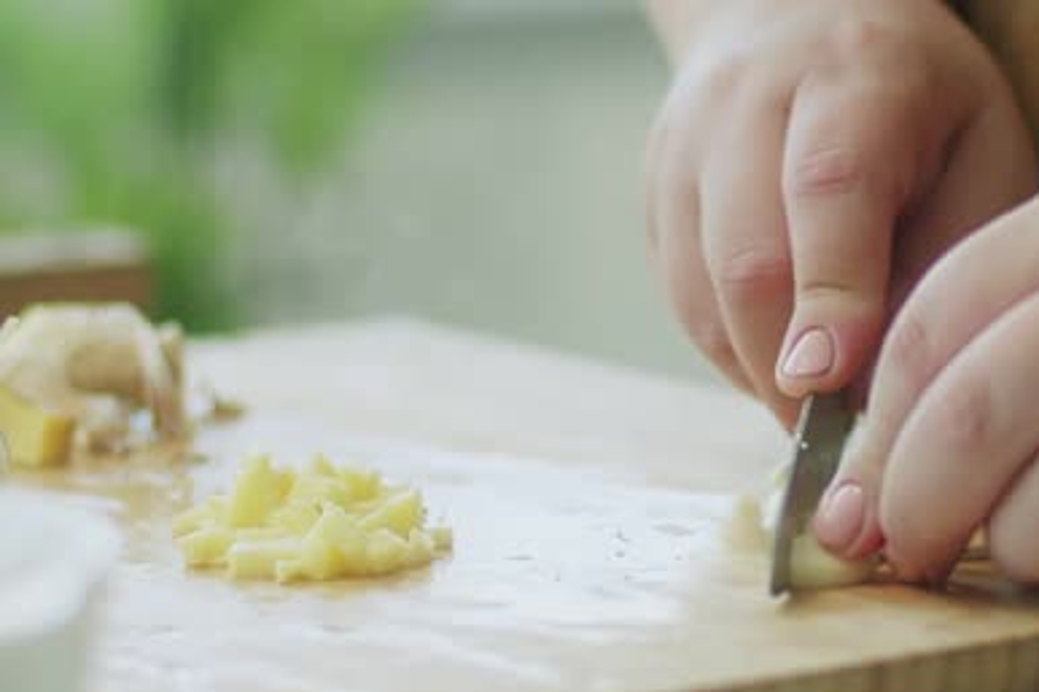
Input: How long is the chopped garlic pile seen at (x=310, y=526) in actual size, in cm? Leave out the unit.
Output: 6.1
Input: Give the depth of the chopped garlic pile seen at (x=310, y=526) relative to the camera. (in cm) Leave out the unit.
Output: 85.9
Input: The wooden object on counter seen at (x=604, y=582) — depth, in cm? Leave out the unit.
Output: 83.5
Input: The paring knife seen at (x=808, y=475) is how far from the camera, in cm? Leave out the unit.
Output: 86.3
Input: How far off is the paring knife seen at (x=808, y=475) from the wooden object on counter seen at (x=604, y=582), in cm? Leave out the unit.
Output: 5.7
